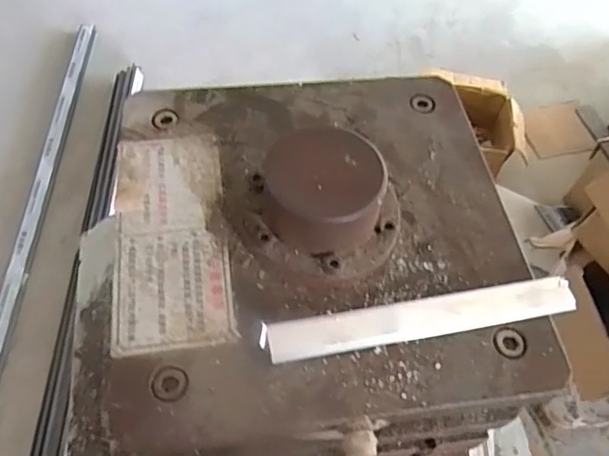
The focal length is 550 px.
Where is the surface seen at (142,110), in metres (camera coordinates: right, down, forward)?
(-0.103, -0.075, 0.349)

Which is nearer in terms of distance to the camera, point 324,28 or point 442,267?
point 442,267

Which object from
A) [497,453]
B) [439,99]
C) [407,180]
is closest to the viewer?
[407,180]

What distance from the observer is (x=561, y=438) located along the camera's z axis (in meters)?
1.382

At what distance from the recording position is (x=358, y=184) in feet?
0.896

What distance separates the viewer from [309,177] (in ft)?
0.886

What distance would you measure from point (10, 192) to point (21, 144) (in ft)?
0.589

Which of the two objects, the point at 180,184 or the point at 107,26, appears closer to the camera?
the point at 180,184

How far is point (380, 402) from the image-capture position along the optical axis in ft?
0.847

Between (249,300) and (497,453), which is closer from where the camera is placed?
(249,300)

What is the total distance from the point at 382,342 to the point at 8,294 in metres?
1.398

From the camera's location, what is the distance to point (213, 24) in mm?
2168

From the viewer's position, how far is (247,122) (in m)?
0.349

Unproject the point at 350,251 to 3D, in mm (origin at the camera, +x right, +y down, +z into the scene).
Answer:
(24, 12, 289)

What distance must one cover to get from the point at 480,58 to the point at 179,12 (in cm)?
119.3

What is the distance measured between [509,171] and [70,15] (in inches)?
64.13

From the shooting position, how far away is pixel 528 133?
1.918 metres

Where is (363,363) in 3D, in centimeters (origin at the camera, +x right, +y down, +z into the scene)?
(2.9, 6.6, 26.9)

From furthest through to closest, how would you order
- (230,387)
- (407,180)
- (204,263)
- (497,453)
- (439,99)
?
(497,453) → (439,99) → (407,180) → (204,263) → (230,387)

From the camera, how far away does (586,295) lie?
1.230 metres

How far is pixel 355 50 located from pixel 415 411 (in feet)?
6.456

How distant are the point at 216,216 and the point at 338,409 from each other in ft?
0.406

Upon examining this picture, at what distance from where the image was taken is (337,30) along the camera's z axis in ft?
6.998
